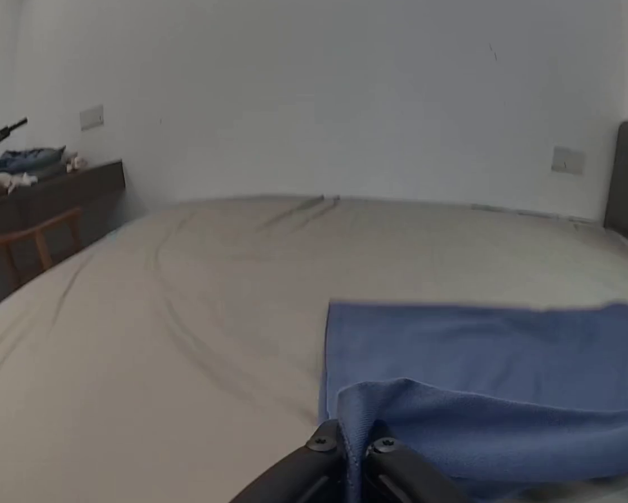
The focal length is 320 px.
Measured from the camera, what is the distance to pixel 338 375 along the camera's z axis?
35.6cm

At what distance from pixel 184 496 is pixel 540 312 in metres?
0.566

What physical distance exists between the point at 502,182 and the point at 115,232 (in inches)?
58.37

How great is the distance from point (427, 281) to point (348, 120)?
0.805 meters

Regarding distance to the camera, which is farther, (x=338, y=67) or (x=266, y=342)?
(x=338, y=67)

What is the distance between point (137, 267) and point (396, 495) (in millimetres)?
795

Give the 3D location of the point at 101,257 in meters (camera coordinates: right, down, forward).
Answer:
(-0.609, 0.003, 0.796)

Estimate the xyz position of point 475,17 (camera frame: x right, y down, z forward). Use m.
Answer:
(0.580, -0.926, 0.921)

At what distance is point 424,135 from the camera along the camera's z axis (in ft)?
3.721

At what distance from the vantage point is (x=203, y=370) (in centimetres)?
38.4

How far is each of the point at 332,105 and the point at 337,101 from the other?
2.3 cm

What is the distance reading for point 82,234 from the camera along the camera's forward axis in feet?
4.407

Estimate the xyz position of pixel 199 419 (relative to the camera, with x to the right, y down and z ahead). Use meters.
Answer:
(-0.131, 0.181, 0.309)

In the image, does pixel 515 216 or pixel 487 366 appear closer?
pixel 487 366

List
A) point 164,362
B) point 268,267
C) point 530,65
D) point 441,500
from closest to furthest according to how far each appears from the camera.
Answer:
point 441,500 → point 164,362 → point 268,267 → point 530,65

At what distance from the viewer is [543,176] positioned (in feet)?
3.571

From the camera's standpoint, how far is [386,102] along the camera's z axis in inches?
43.83

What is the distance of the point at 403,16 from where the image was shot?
3.204ft

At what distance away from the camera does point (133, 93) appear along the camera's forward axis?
122.3cm

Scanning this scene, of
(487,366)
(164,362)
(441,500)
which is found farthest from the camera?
(164,362)

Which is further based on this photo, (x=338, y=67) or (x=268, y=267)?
(x=338, y=67)

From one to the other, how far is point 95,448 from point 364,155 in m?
1.193

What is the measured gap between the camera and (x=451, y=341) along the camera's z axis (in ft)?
1.288
